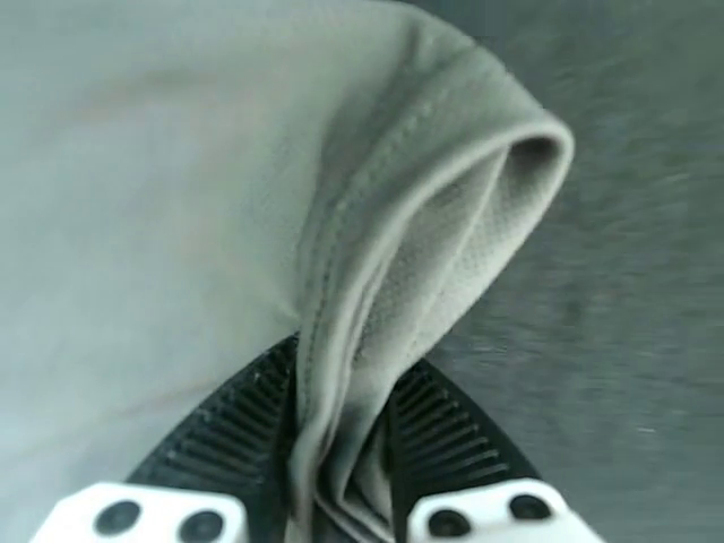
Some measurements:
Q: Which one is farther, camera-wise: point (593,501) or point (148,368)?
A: Point (593,501) is the farther one.
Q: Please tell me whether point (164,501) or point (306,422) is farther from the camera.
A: Point (306,422), I'd say.
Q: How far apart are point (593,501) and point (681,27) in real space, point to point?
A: That's roughly 15.0 centimeters.
